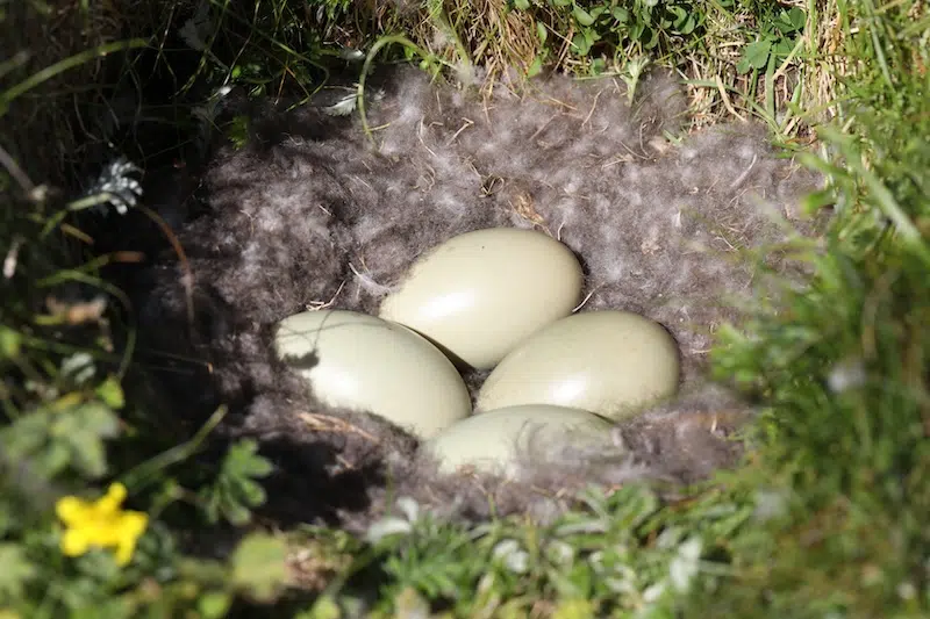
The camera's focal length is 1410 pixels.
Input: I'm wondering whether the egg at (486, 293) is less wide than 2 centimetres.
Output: no
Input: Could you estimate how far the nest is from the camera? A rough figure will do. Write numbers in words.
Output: fifty-eight centimetres
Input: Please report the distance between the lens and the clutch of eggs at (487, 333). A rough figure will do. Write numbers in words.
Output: fifty-four centimetres
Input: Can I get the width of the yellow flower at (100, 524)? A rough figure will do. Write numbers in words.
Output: two centimetres
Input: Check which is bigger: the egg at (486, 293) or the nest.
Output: the nest
